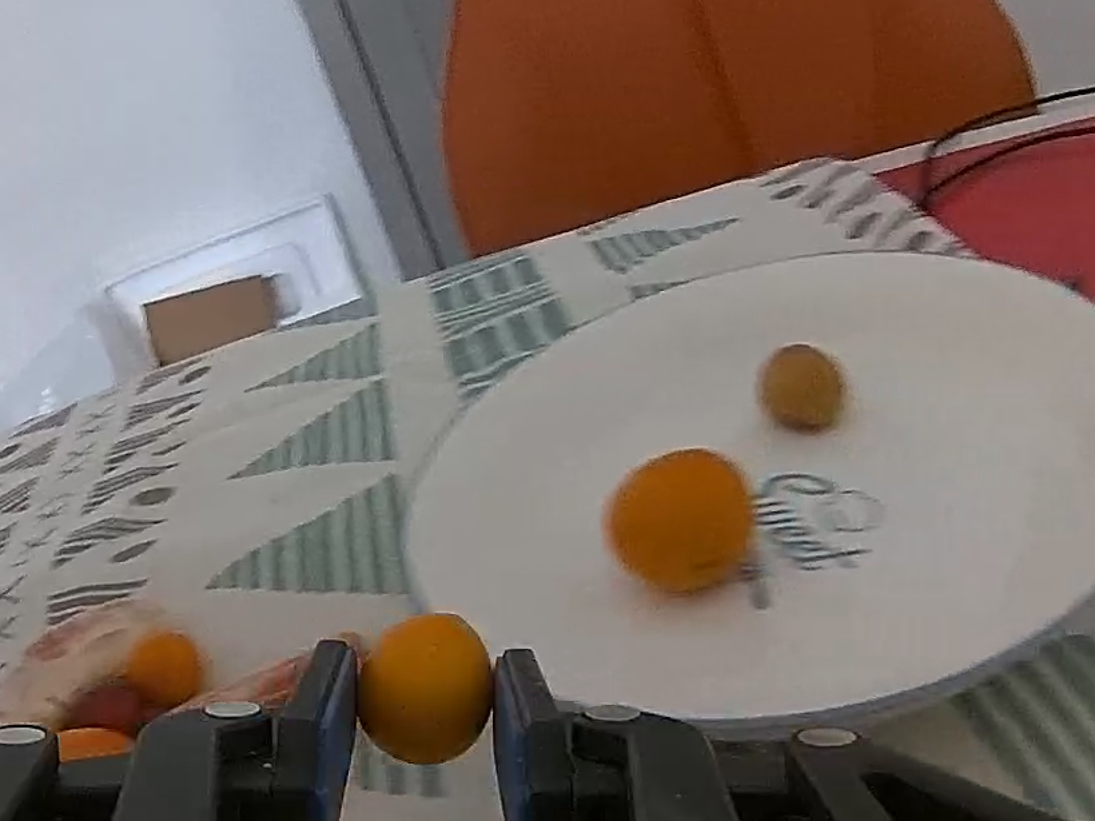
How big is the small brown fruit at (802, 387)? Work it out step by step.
True size ≈ 2.8 cm
Edges: (802, 343), (802, 434)
Apparent size = 434 - 343 = 91 px
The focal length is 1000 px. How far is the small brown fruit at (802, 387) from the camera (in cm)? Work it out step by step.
Distance from the camera = focal length · true size / apparent size = 1000 · 2.8 / 91 = 30.8 cm
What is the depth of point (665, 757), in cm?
8.8
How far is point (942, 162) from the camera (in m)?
0.474
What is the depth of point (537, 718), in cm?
10.4
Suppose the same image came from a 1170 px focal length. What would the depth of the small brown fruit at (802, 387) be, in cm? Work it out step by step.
Distance from the camera = focal length · true size / apparent size = 1170 · 2.8 / 91 = 36.0 cm
